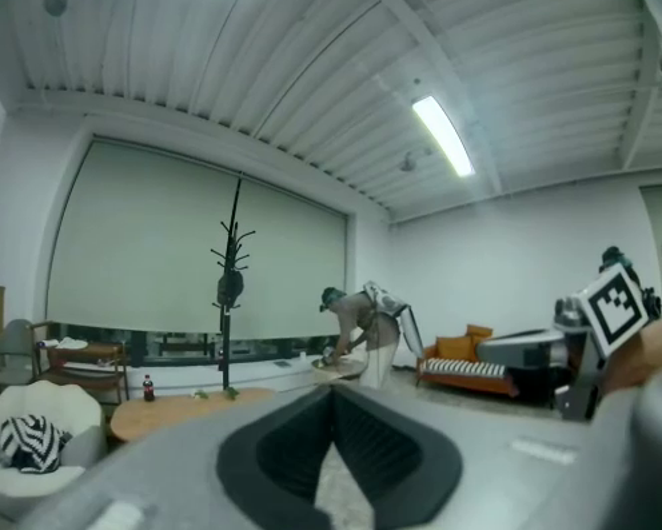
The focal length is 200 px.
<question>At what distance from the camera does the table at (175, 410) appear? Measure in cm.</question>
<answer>approximately 72.6 centimeters</answer>
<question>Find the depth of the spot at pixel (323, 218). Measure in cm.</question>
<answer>approximately 293.7 centimeters</answer>
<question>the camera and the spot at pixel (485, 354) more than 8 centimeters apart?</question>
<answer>yes</answer>
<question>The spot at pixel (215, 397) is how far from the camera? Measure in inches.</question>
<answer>approximately 38.5 inches</answer>
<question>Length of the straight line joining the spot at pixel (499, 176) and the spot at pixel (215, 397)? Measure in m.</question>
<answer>approximately 3.717 meters</answer>
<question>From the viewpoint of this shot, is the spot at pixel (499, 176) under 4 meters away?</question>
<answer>yes</answer>
